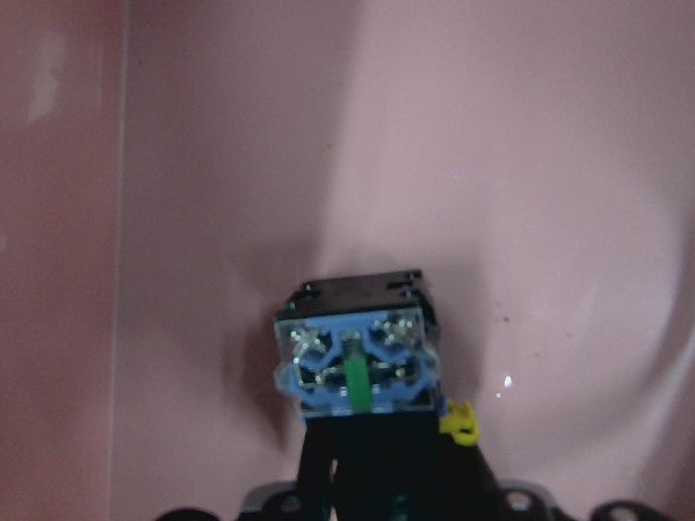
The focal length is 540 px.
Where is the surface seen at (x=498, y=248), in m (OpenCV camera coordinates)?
(0.039, -0.003, 0.139)

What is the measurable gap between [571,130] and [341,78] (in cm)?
5.7

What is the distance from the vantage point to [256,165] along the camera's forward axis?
0.142 metres

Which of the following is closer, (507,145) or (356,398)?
(356,398)

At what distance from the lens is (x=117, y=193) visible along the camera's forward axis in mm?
149

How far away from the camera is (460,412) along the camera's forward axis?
0.144 meters

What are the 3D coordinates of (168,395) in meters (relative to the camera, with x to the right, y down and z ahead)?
(-0.054, 0.041, 0.164)

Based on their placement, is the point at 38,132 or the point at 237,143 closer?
the point at 38,132

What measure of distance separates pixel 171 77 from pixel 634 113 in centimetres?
11.4

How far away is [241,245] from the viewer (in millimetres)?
148

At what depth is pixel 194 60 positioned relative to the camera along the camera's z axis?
5.41 inches

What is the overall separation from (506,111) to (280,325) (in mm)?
74

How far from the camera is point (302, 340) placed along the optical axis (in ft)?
0.365

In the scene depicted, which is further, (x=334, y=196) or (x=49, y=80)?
(x=334, y=196)

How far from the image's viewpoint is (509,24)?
12.6 centimetres

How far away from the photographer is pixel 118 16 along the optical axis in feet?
0.444

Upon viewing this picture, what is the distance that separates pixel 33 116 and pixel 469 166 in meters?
0.100

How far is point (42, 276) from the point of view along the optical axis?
12.7 cm

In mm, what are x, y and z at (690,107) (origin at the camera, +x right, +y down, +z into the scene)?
(80, -36, 125)

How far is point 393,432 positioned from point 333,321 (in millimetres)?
29

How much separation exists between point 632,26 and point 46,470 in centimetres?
18.2
